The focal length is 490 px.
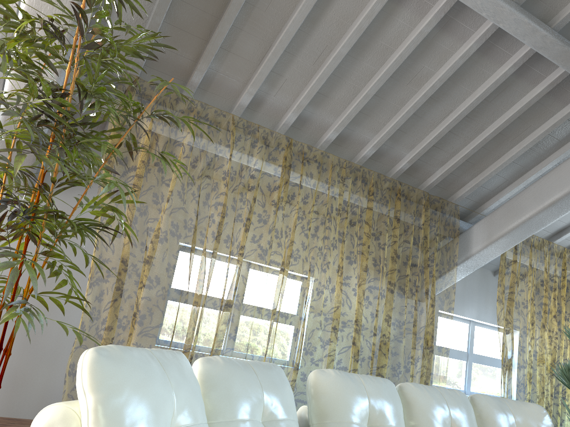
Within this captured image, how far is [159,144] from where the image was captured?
9.77m

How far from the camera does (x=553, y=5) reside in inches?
140

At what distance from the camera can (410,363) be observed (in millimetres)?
9395

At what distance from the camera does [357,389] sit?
1.98 meters

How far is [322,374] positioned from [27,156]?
9.28 feet

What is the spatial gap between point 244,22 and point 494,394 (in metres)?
5.61

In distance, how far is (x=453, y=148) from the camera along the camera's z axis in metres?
4.66

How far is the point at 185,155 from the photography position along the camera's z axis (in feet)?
32.1

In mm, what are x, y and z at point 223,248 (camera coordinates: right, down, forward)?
(-1187, 671, 9528)

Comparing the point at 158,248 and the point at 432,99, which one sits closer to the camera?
the point at 432,99

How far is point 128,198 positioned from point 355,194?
4296 mm

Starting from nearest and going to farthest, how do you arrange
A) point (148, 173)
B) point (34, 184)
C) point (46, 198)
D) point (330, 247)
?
1. point (46, 198)
2. point (34, 184)
3. point (330, 247)
4. point (148, 173)

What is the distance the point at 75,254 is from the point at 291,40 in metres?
2.23

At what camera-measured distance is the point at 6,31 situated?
2166 millimetres

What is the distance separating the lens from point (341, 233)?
9709 mm

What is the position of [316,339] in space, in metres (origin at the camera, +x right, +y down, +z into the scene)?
(0.57, 2.29, 8.95)

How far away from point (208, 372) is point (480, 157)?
13.0ft

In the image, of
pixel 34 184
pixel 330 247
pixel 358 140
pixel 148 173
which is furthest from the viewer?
pixel 148 173

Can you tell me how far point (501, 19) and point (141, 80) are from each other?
792 cm

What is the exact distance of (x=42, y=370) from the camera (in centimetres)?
384

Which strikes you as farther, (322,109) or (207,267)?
(207,267)

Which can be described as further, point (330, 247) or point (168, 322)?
point (168, 322)

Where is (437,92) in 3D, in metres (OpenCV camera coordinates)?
(1.27, -1.01, 4.12)
